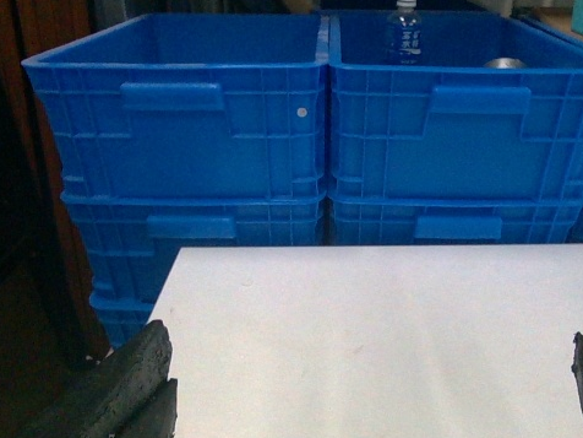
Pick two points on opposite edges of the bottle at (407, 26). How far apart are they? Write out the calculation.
Actual span ≈ 5.5 cm
Edge pixels: (386, 26), (420, 26)
Apparent span = 420 − 386 = 34 px
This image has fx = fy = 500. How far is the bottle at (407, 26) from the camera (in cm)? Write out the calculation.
Distance from the camera = focal length × actual span ÷ apparent span = 500 × 5.5 ÷ 34 = 80.9 cm
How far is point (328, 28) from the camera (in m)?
0.710
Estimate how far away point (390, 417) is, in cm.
38.6
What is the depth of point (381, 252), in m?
0.586
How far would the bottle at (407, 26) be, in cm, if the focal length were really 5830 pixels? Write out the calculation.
Distance from the camera = focal length × actual span ÷ apparent span = 5830 × 5.5 ÷ 34 = 943.1 cm
